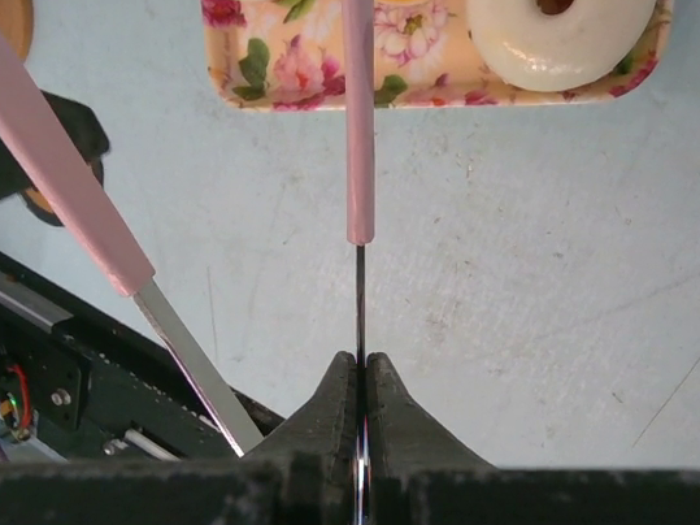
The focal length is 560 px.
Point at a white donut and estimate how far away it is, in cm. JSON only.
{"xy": [544, 51], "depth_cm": 21.0}
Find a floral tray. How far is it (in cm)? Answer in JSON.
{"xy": [273, 40], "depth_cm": 28.5}
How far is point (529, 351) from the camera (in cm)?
28.2
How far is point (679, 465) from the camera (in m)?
0.27
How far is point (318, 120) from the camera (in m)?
0.29
